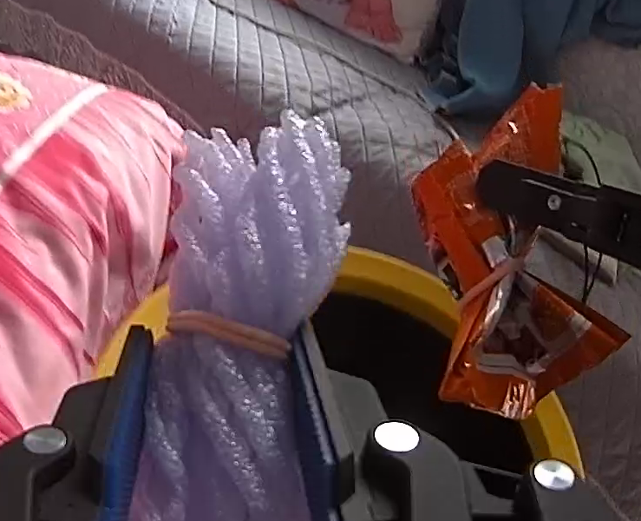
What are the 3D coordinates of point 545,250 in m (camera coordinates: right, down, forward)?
(0.280, -0.007, 0.622)

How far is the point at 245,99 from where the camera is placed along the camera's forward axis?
68.1 cm

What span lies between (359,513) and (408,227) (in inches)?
22.62

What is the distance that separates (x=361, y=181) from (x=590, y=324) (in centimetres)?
49.3

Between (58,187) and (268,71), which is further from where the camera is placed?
(268,71)

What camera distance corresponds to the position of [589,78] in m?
0.928

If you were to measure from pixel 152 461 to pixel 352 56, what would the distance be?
0.901 metres

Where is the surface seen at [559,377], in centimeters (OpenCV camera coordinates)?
(9.0, 4.4, 18.1)

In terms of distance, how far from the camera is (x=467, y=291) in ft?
0.657

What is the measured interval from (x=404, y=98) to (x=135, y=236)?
2.042 feet

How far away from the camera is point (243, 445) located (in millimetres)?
102

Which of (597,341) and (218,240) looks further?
(597,341)

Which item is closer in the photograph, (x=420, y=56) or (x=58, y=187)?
(x=58, y=187)

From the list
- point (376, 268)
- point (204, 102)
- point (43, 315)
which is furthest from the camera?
point (204, 102)

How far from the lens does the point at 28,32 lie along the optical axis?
0.910 m

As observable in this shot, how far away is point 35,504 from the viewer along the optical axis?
0.061m

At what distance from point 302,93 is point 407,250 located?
0.259m

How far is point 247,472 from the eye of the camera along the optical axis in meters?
0.099

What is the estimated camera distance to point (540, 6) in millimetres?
906

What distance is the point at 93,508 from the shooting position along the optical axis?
6.5cm

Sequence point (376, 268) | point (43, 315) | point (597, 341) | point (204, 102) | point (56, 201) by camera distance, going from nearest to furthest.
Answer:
point (597, 341), point (43, 315), point (56, 201), point (376, 268), point (204, 102)

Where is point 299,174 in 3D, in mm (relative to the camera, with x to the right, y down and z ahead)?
(-5, -21, 132)

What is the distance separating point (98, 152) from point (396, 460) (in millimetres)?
279
